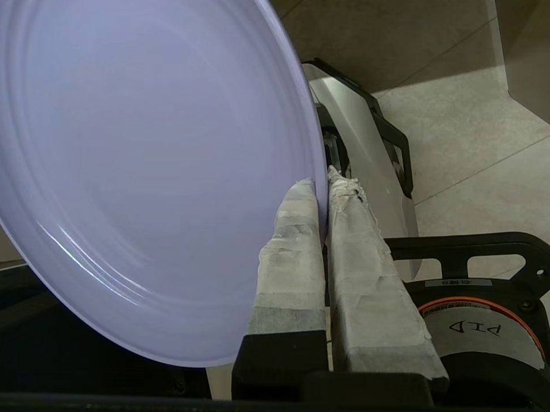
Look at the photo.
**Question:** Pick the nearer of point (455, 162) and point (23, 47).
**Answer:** Point (23, 47)

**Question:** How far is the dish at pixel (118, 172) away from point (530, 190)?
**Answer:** 112.7 centimeters

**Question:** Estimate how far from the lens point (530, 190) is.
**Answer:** 99.8 centimeters

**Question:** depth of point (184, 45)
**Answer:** 15.0 centimeters

